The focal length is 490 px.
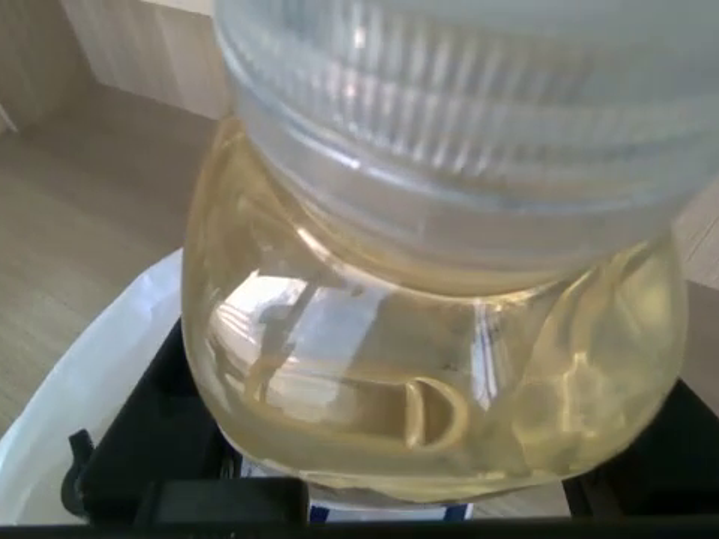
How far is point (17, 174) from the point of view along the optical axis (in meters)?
0.606

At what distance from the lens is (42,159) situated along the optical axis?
0.628 metres

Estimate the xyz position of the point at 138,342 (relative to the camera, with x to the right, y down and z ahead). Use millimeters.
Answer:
(-149, 49, 318)

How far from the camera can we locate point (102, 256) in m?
0.506

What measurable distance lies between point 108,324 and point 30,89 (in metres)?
0.524

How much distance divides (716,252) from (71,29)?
0.818 metres

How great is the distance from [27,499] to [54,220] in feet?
1.202

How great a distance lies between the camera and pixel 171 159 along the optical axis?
2.016ft

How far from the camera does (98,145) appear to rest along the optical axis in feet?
2.131

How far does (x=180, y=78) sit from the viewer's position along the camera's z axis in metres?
0.623

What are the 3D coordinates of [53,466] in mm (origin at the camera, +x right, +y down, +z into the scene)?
(-193, 124, 294)

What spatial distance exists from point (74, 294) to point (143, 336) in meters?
0.210

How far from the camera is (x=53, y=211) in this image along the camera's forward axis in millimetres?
556

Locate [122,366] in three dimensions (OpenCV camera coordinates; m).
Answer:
(-0.159, 0.064, 0.315)

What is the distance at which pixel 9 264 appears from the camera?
0.501 meters

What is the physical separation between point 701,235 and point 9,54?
807 millimetres

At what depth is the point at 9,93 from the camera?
0.621m
